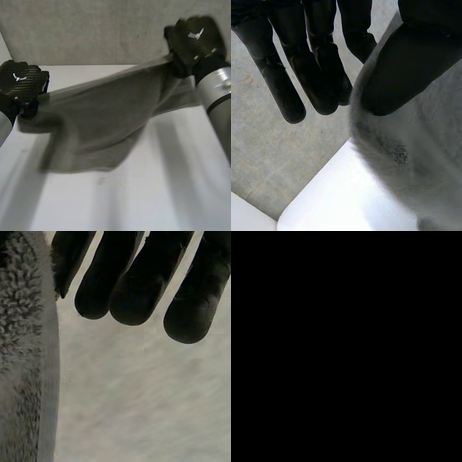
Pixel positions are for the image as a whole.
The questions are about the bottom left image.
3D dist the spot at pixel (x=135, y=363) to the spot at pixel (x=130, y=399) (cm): 7.9
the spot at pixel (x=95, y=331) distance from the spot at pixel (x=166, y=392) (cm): 20.3
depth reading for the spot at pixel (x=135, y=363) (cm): 65.8
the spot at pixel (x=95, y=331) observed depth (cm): 68.3
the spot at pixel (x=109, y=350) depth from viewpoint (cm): 67.2
